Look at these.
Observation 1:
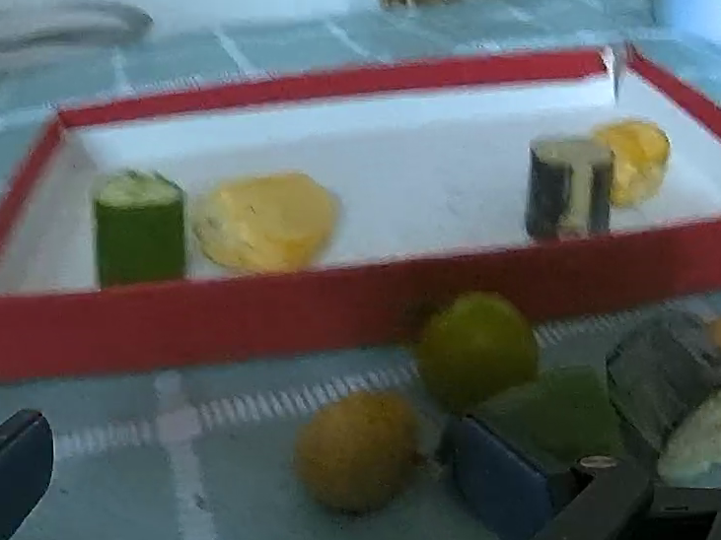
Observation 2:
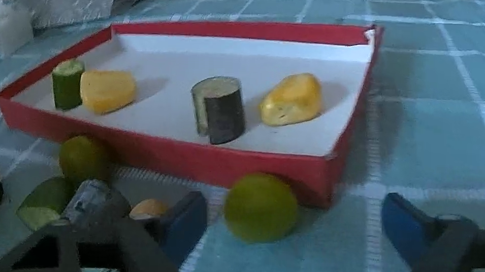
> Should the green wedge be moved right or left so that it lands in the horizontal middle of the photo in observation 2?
Right.
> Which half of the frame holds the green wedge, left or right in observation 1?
Right.
